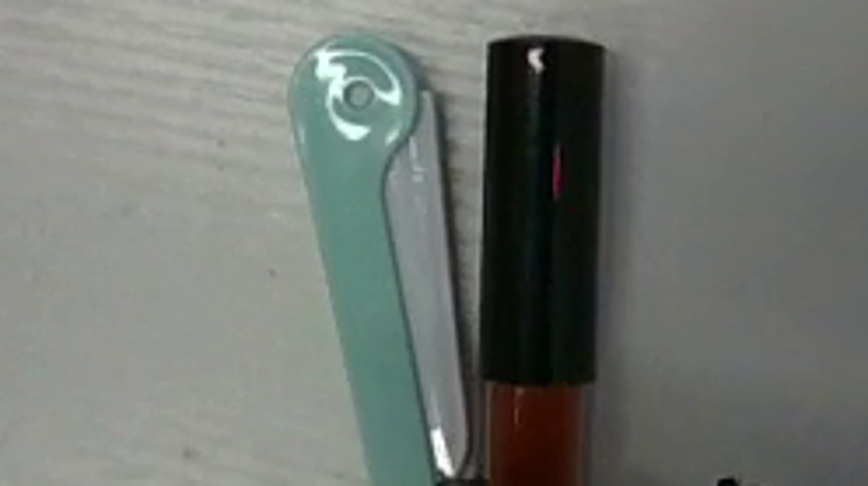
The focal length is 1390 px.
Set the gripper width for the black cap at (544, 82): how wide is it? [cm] 1.2
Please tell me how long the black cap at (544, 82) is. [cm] 3.7
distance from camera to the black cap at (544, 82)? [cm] 14.9
